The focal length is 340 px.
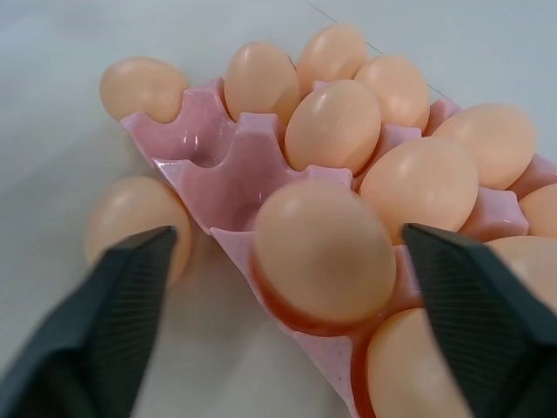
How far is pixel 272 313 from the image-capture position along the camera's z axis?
0.11 m

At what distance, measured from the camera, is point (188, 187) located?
0.457ft

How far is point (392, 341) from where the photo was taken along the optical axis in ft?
0.34

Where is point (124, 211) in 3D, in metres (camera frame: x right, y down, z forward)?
(-0.056, 0.001, 0.128)

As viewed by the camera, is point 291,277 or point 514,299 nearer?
point 514,299

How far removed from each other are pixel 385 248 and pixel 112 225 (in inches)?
3.82

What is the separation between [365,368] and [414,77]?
0.469ft

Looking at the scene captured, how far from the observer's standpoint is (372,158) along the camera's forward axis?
0.515ft

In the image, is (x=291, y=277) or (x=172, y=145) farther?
(x=172, y=145)

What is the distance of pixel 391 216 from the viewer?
0.431 ft

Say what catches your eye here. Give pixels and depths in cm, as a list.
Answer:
- egg [325,252]: 10.4 cm

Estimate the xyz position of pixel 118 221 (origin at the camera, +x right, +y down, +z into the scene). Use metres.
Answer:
(-0.058, 0.005, 0.127)

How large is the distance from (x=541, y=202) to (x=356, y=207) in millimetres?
87

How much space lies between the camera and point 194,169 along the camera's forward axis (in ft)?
0.48

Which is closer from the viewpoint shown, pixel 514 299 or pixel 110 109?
pixel 514 299

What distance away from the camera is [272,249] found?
0.11m

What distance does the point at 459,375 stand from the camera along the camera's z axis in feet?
0.24

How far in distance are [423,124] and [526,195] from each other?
0.191 ft
